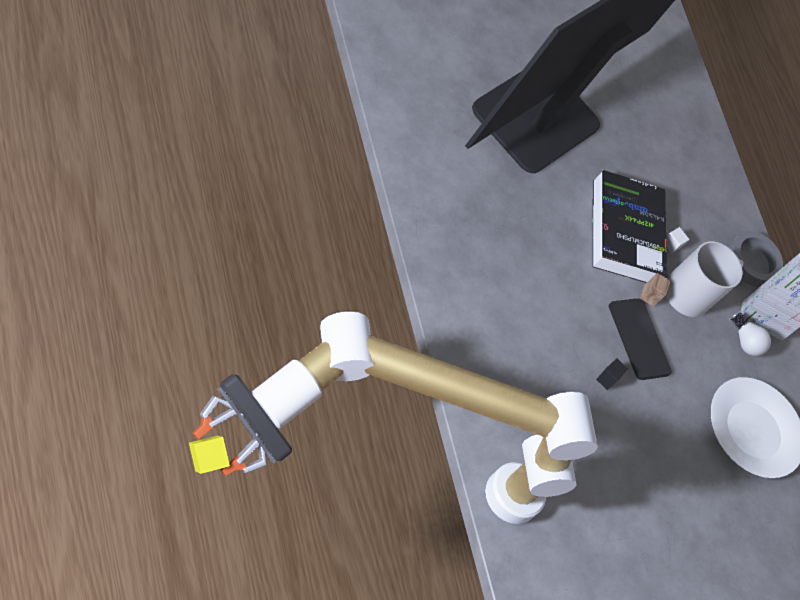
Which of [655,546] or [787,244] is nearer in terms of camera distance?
[655,546]

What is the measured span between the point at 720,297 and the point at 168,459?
1.081m

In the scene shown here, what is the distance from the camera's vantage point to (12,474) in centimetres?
301.9

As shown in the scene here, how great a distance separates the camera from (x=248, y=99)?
11.962ft

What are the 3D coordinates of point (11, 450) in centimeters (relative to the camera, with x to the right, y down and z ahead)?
(-71.2, 27.6, 304.1)

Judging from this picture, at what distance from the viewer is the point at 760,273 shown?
2983 millimetres

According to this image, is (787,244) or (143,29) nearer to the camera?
(143,29)

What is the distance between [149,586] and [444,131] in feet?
3.224

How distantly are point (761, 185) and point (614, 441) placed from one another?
1.636 metres

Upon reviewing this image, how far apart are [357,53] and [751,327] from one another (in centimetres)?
83.5

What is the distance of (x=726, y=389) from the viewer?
2834 millimetres

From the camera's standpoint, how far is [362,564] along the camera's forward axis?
3211mm

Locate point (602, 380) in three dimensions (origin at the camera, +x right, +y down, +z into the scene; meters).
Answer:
(0.335, 0.133, 2.742)

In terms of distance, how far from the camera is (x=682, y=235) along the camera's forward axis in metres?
2.945

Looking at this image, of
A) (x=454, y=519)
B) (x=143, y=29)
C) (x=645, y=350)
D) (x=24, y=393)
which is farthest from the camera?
(x=143, y=29)

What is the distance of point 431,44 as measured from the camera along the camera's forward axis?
9.739 ft

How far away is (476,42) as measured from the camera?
9.891ft

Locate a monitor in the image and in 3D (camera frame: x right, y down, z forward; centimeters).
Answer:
[564, 76], at (28.0, -38.0, 282.5)
